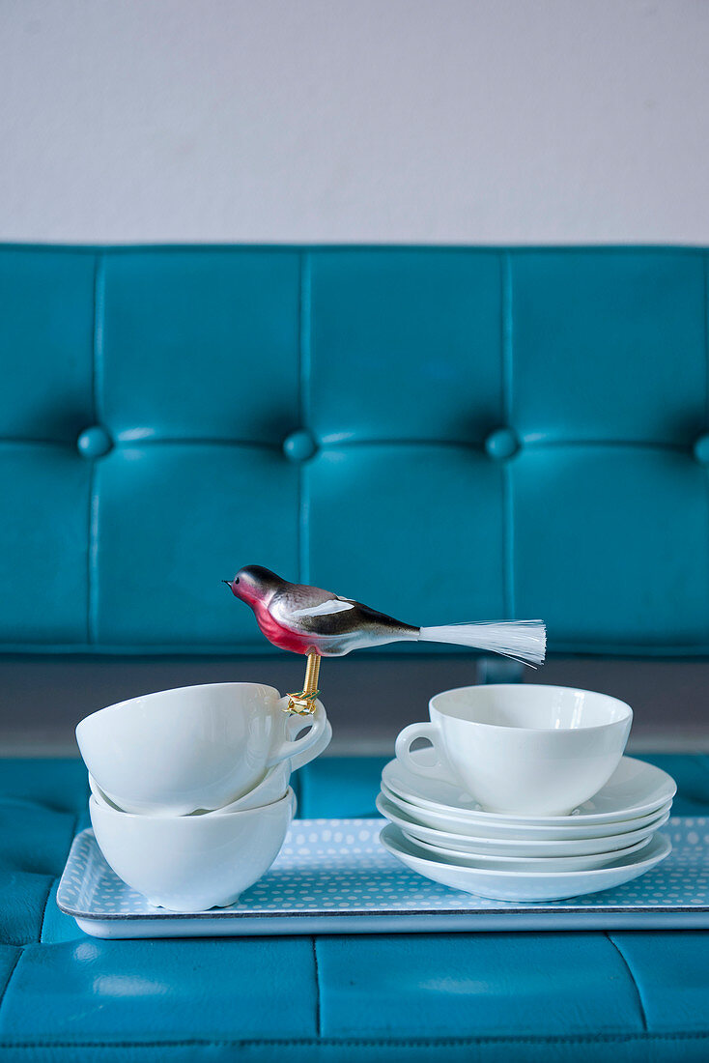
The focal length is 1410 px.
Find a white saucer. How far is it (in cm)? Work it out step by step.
Location: (524, 879)
Edges: (382, 843), (665, 858)
Size in pixels = sqrt((665 - 382)^2 + (858 - 843)^2) = 283 px
Actual size ≈ 14.3 cm
Distance = focal length * actual size / size in pixels = 1410 * 14.3 / 283 = 71.2 cm
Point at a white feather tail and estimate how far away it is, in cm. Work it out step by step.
Location: (496, 638)
Edges: (420, 631), (546, 642)
Size in pixels = sqrt((546 - 420)^2 + (642 - 631)^2) = 126 px
Actual size ≈ 6.9 cm
Distance = focal length * actual size / size in pixels = 1410 * 6.9 / 126 = 77.2 cm
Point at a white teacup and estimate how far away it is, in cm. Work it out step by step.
Location: (193, 746)
Edges: (85, 761), (326, 725)
Size in pixels = sqrt((326 - 85)^2 + (761 - 725)^2) = 244 px
Actual size ≈ 11.9 cm
Distance = focal length * actual size / size in pixels = 1410 * 11.9 / 244 = 68.8 cm
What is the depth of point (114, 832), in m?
0.70
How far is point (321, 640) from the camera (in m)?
0.74
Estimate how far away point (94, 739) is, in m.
0.69
